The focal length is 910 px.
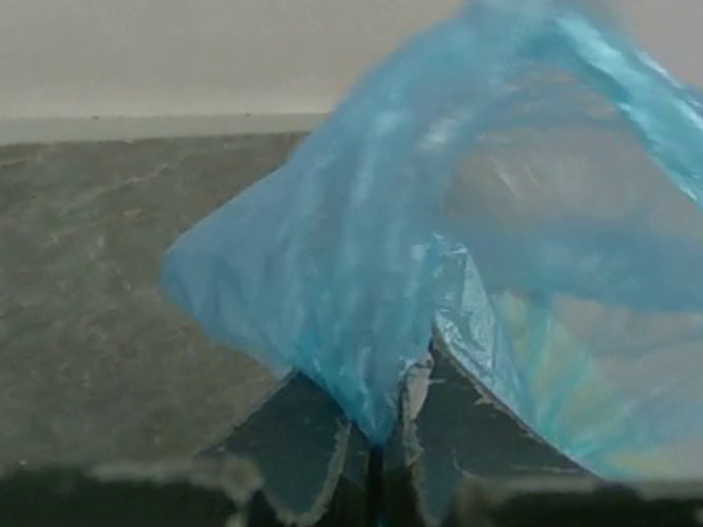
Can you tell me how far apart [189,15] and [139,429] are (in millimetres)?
289

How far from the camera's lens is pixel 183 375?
2.055ft

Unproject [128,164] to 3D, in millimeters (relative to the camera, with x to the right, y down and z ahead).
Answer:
(-167, -76, 686)

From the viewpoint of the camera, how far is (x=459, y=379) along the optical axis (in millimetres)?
102

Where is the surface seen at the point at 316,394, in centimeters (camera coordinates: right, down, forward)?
(-0.4, 1.4, 9.9)

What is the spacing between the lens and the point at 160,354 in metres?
0.622

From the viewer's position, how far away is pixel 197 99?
0.748m

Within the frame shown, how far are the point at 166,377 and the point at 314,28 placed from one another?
307mm

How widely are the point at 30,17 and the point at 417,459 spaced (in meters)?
0.561

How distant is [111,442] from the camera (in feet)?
1.879

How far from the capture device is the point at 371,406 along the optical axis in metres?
0.095

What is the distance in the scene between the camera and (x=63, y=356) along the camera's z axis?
583 millimetres

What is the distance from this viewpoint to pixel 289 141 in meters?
0.808

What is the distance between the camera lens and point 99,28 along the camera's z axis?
613 millimetres

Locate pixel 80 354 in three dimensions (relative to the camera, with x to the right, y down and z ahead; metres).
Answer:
(-0.171, 0.057, 0.589)

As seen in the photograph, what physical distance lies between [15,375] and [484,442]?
0.522 meters
